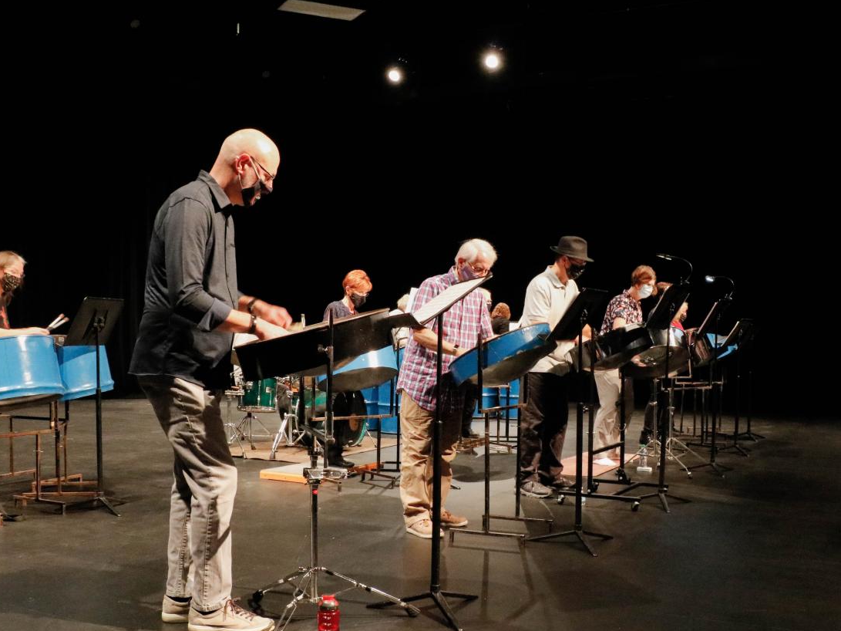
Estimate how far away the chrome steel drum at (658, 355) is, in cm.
488.7
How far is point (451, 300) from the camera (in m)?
2.672
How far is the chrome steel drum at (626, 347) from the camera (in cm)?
427.3
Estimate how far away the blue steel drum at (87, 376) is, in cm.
434.4
